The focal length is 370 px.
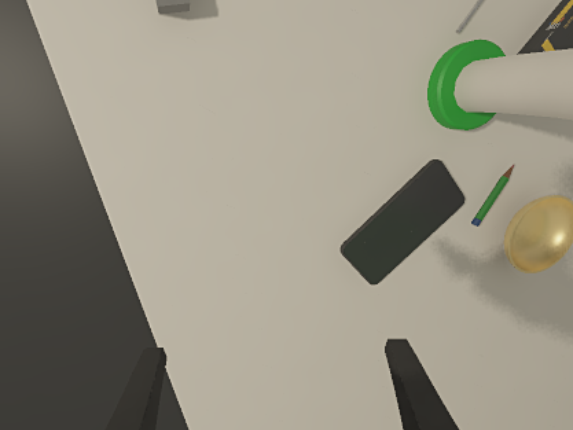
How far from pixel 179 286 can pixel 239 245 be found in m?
0.08

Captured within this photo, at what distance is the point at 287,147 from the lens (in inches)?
16.01

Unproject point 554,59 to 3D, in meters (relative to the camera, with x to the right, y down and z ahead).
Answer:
(0.207, -0.118, 0.309)

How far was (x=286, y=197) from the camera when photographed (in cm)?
42.0

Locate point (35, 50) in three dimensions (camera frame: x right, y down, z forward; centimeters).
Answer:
(-68.8, -44.2, 104.1)

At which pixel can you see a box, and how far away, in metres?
(570,28), 0.427 metres

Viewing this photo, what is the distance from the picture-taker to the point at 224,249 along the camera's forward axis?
1.365ft

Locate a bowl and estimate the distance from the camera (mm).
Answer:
[540,234], 526 mm

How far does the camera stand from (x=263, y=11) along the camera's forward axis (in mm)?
369

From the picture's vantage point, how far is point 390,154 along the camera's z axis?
44.0cm

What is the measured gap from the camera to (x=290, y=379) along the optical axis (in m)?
0.49

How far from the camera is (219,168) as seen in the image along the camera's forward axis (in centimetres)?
39.3

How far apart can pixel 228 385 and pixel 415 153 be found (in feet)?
1.22

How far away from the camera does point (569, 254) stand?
55.7cm

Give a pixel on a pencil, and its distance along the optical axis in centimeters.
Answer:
[492, 198], 48.2 centimeters

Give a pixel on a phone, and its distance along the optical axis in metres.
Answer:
[403,223], 0.459 metres
